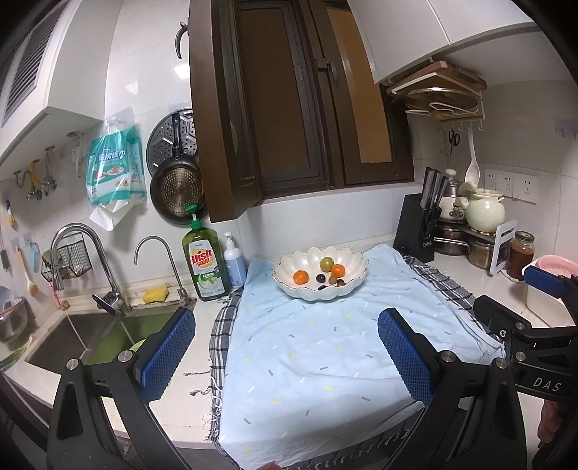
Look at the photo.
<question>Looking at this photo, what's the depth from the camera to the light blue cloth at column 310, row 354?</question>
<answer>41.1 centimetres</answer>
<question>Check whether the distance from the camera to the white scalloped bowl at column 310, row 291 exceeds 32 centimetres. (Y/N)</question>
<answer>Y</answer>
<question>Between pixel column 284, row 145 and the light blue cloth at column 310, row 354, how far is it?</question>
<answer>74.6 centimetres</answer>
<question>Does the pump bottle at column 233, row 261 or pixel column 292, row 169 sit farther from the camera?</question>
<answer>pixel column 292, row 169</answer>
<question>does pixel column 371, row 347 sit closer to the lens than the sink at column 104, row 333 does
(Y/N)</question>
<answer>Y</answer>
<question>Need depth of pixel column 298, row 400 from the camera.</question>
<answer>30.3 centimetres</answer>
